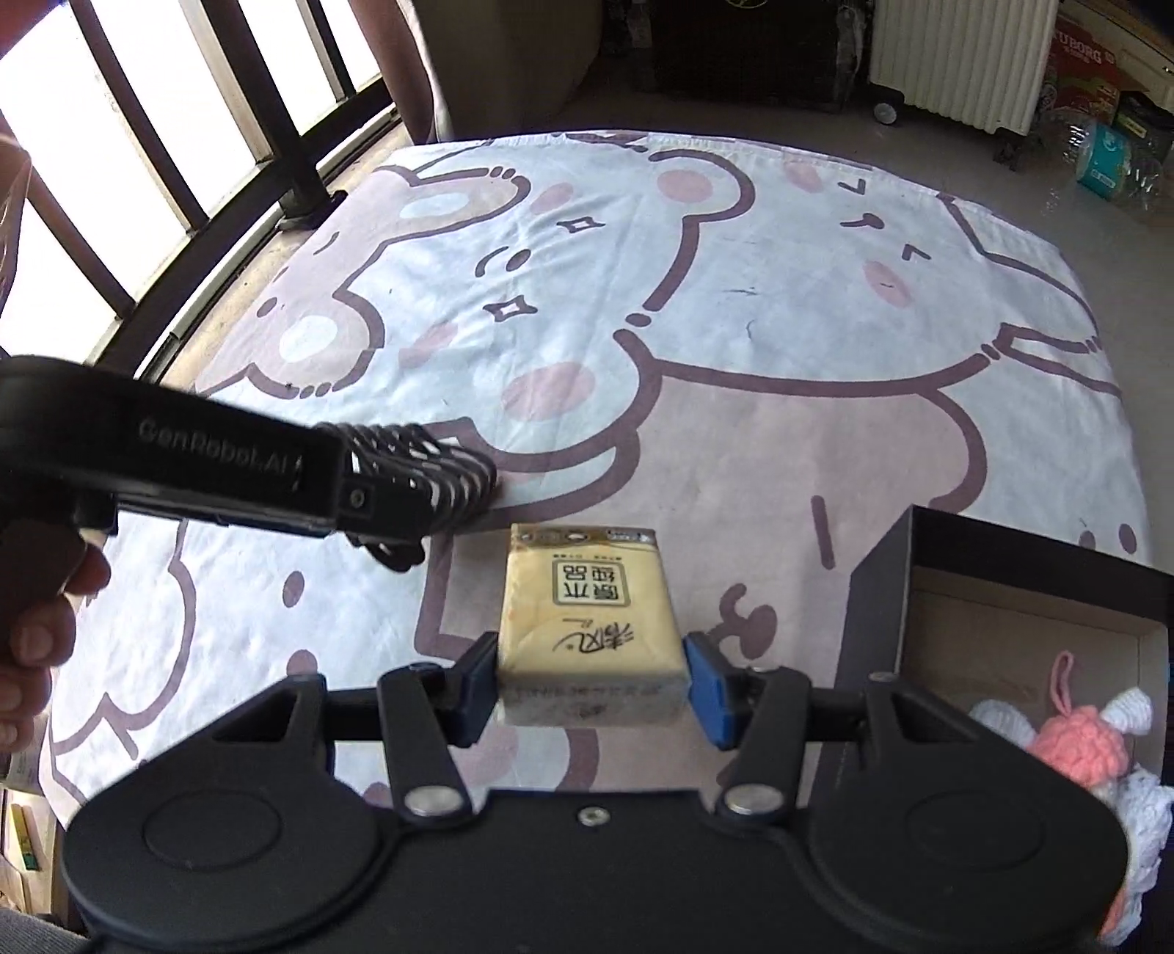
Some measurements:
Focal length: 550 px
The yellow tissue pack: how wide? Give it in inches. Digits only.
1.7
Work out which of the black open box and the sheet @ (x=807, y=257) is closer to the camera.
black open box
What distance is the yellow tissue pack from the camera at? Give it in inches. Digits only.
5.2
